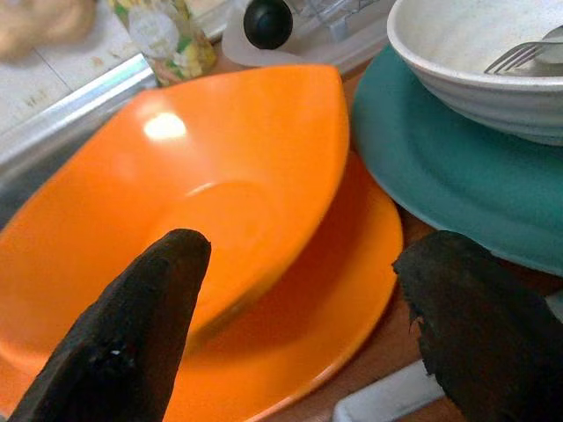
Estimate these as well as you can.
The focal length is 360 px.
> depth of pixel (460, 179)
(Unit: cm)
It's 16.2 centimetres away.
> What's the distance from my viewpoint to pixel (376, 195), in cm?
The depth is 17.3 centimetres.
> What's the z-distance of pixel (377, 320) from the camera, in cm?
Pixel (377, 320) sits about 13.9 centimetres away.
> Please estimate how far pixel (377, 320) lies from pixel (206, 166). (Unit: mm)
Estimated: 152 millimetres.
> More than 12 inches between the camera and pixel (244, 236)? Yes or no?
No.
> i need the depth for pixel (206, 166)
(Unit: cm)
It's about 24.0 centimetres away.
